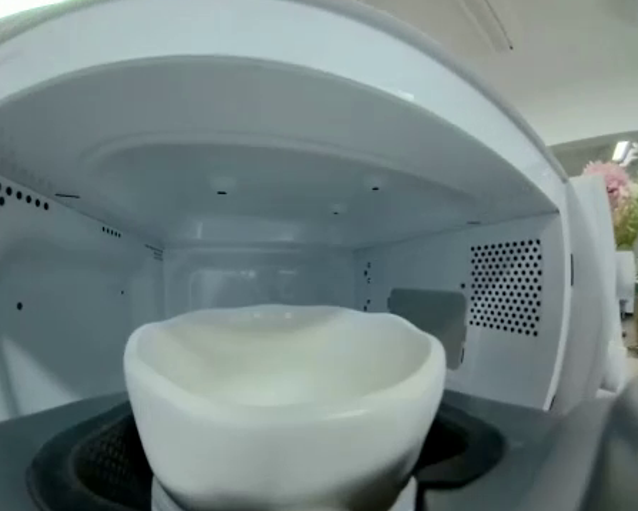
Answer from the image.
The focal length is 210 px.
<question>If I'm looking through this camera, how far away is the point at (176,240) in centimeters? No need to be exact. Tell me briefly.</question>
<answer>The point at (176,240) is at a depth of 21 cm.</answer>
<question>If I'm looking through this camera, how far away is the point at (353,271) in centimeters? No need to be exact. Tell me briefly.</question>
<answer>The point at (353,271) is at a depth of 34 cm.</answer>
<question>If I'm looking through this camera, how far away is the point at (94,216) in centimeters? No need to be exact. Tell me briefly.</question>
<answer>The point at (94,216) is at a depth of 9 cm.</answer>
<question>If I'm looking through this camera, how far away is the point at (323,84) in centimeters? No need to be exact. Tell me briefly.</question>
<answer>The point at (323,84) is at a depth of 4 cm.</answer>
<question>If I'm looking through this camera, how far away is the point at (89,356) in centimeters? No need to be exact. Tell me briefly.</question>
<answer>The point at (89,356) is at a depth of 9 cm.</answer>
<question>If I'm looking through this camera, how far away is the point at (457,336) in centimeters? No need to be exact. Tell me briefly.</question>
<answer>The point at (457,336) is at a depth of 17 cm.</answer>
<question>I need to know if the point at (226,253) is closer than 40 cm to the camera. Reply YES or NO.</question>
<answer>YES.</answer>
